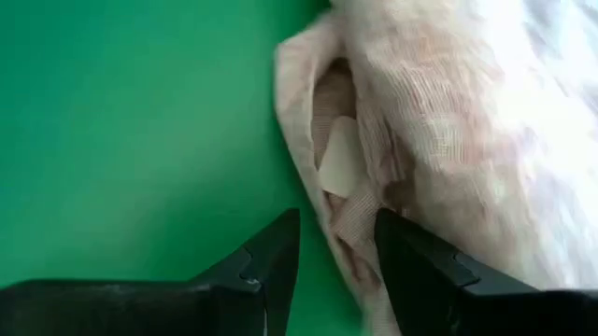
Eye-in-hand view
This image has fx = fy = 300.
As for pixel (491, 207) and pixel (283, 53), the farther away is pixel (283, 53).
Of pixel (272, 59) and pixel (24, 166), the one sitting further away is pixel (272, 59).
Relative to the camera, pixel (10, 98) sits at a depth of 9 centimeters.
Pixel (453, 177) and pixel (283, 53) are 7 centimeters apart.
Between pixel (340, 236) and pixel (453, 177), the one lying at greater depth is pixel (340, 236).
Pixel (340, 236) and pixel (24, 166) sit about 10 centimeters from each other.
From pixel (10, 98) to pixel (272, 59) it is 9 centimeters.
